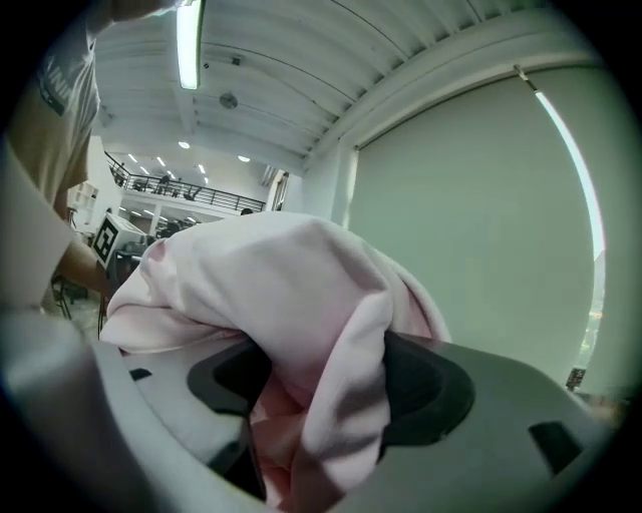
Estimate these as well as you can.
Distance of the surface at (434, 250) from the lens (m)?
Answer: 0.791 metres
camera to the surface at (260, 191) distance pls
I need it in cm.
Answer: 672.8 centimetres
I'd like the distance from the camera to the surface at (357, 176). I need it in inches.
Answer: 61.3 inches
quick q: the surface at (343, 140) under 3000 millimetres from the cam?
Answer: yes
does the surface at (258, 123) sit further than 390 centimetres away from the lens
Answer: no
